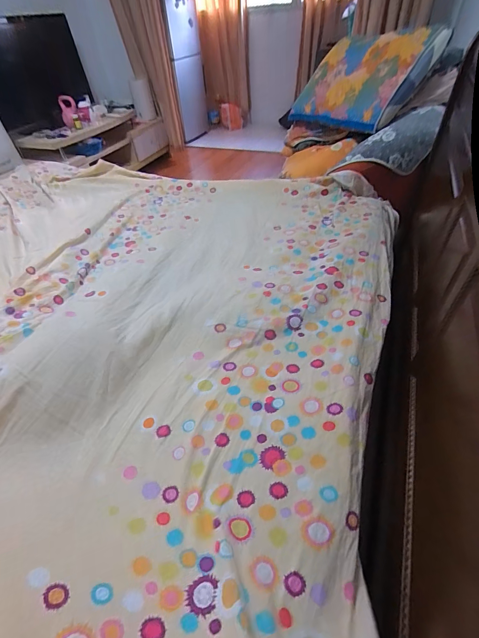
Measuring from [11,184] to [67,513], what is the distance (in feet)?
6.30

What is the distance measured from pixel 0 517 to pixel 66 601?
6.62 inches

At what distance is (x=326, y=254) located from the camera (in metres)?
1.00

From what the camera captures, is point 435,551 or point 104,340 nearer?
point 435,551

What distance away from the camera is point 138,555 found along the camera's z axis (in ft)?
1.50

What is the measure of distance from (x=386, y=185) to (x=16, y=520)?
1.52 metres

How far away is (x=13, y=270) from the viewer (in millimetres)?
1051

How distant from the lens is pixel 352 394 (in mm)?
627

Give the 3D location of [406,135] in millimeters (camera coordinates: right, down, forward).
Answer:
(640, -703, 1170)

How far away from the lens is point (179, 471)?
0.57m

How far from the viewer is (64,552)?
43.8 centimetres

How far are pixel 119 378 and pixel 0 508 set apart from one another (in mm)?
289

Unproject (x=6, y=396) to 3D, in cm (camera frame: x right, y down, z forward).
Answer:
(-44.3, 14.7, 58.1)

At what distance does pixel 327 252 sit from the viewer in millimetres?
1009

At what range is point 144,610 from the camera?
392 millimetres

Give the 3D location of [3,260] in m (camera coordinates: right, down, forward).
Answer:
(-0.862, -0.212, 1.114)

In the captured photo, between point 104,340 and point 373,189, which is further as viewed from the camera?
point 373,189

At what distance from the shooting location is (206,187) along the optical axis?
4.900 ft

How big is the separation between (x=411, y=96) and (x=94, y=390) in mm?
1547

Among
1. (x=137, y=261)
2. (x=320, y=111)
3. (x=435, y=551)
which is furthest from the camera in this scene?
(x=320, y=111)

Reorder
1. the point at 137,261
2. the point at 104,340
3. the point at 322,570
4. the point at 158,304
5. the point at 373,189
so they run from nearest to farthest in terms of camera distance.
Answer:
the point at 322,570 → the point at 104,340 → the point at 158,304 → the point at 137,261 → the point at 373,189

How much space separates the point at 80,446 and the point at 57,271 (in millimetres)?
667

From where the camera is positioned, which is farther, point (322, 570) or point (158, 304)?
point (158, 304)
